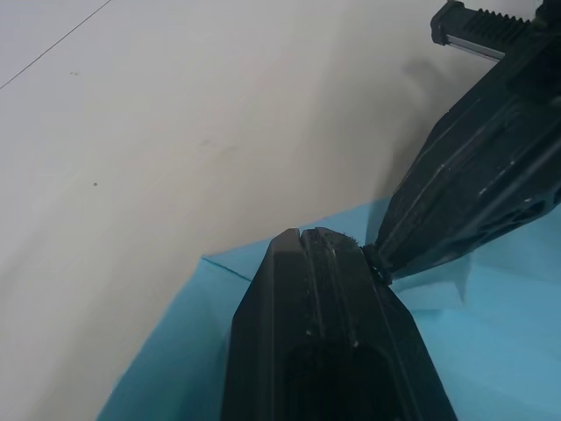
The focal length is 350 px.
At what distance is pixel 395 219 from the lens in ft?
0.260

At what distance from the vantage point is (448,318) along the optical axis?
0.085 m

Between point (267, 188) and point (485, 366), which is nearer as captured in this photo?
point (485, 366)

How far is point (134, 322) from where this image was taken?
0.297 ft

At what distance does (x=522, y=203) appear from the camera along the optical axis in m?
0.068

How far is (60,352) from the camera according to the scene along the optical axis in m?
0.088

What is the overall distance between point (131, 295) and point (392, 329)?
0.232 feet

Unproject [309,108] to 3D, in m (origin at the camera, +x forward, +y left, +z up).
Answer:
(0.138, -0.012, 0.040)

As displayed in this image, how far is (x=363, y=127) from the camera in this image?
0.425ft

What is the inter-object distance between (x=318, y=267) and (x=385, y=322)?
0.054 ft

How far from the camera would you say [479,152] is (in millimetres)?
73

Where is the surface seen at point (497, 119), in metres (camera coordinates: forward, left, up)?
(0.072, -0.046, 0.019)

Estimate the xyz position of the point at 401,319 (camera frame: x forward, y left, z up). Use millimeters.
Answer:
(64, -23, -21)

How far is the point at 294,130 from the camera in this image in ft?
0.431

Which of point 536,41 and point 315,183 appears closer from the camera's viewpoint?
point 536,41

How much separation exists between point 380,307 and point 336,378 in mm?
17

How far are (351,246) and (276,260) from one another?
20 mm

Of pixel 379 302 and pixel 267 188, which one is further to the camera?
pixel 267 188

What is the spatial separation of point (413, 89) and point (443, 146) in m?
0.073

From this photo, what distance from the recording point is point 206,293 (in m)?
0.093

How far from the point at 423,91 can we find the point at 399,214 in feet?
0.274
